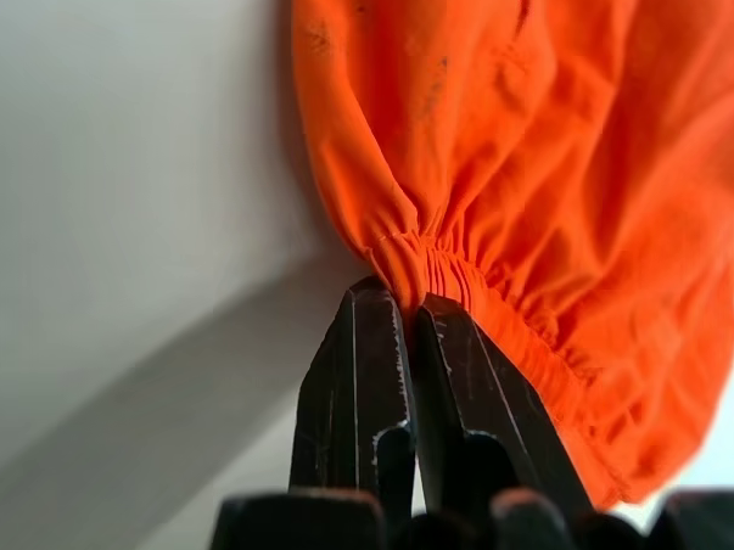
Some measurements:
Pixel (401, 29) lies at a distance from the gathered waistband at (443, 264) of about 4.6 centimetres.
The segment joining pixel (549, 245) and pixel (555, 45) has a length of 4.7 centimetres.
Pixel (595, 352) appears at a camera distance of 13.4 centimetres.
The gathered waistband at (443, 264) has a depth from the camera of 10.2 centimetres.
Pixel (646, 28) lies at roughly 12.1 centimetres from the camera.
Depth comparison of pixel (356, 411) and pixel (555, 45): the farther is pixel (555, 45).
